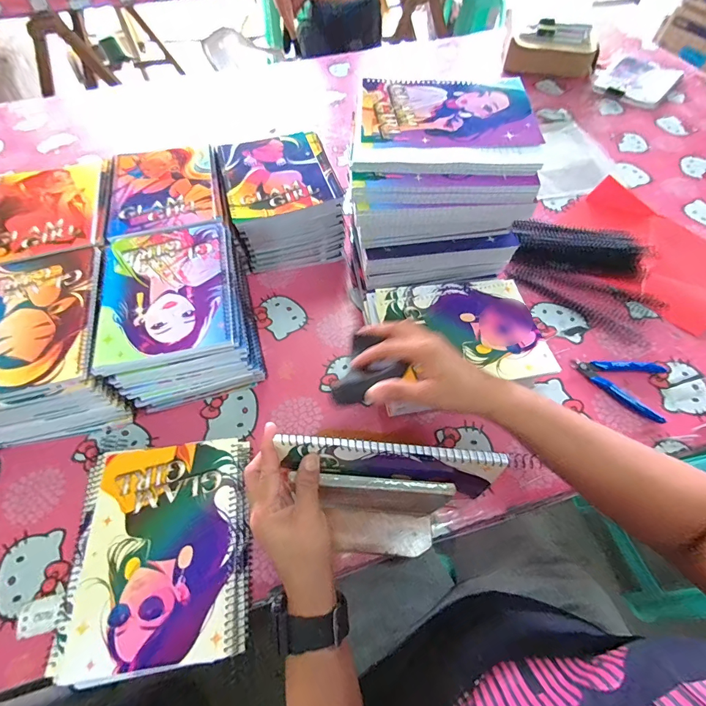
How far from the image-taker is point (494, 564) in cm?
55.6

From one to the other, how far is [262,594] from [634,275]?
68.8cm

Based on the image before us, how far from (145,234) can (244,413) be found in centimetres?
27.9

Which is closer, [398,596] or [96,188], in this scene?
[398,596]

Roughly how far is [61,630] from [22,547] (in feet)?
0.435

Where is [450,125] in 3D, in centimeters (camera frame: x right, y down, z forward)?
(11.1, -26.0, 41.9)

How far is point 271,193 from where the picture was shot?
54.0cm

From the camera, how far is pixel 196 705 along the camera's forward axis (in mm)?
892

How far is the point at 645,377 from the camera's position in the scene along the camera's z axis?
50.1 centimetres

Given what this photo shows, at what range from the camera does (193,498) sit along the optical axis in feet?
1.287

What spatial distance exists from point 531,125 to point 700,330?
402 mm

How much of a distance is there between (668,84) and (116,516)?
55.13 inches

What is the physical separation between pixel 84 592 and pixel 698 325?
834 mm

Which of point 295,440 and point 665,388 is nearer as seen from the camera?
point 295,440

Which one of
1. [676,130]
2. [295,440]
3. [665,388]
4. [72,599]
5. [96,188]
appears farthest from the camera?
[676,130]

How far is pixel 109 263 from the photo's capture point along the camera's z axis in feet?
1.547

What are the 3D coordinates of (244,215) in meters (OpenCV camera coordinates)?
(-0.151, -0.192, 0.513)

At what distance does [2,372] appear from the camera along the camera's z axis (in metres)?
0.392

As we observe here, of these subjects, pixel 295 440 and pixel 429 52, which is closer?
pixel 295 440

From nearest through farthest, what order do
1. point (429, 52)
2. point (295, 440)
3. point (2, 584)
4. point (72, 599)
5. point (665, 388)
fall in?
point (295, 440) → point (72, 599) → point (2, 584) → point (665, 388) → point (429, 52)

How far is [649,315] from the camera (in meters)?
0.553

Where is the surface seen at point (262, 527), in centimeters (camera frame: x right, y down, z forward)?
(-7.4, 14.2, 29.8)

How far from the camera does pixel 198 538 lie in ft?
1.222
